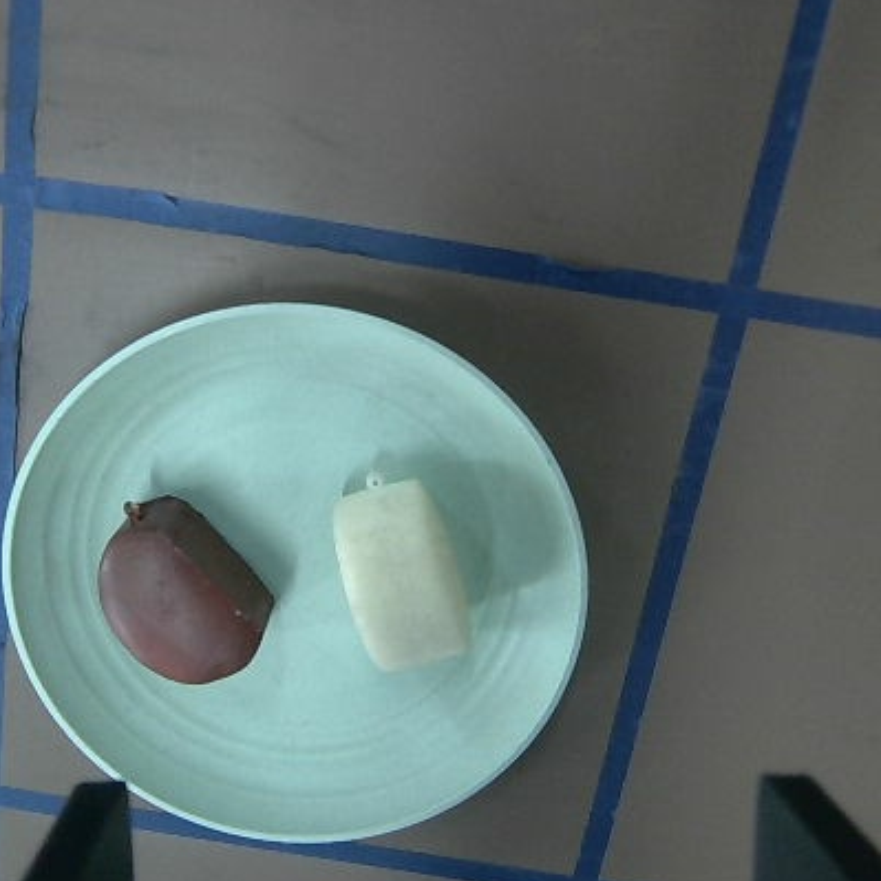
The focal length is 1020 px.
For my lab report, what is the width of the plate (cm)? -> About 19.8 cm across.
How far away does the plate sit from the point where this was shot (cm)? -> The camera is 35.5 cm from the plate.
